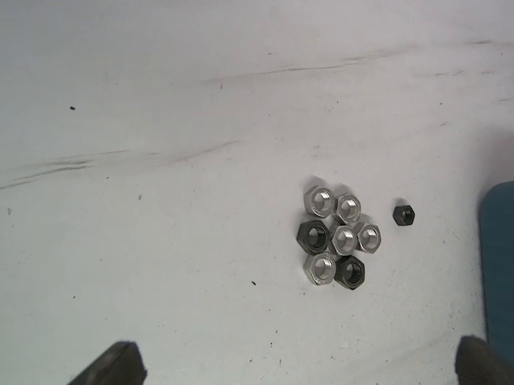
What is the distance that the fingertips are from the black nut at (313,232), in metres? 0.19 metres.
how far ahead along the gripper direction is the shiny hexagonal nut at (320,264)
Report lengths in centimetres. About 15 centimetres, forward only.
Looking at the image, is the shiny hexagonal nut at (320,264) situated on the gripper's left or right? My answer: right.
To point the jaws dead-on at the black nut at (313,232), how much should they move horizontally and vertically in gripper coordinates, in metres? In the gripper's frame, pointing the fingers straight at the black nut at (313,232) calls for a shift of 0.02 metres to the right and 0.09 metres down.
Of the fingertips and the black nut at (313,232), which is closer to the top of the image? The black nut at (313,232) is nearer the top of the image than the fingertips.
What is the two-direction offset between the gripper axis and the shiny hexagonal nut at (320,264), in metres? The gripper should go 0.03 metres to the right and 0.11 metres down.
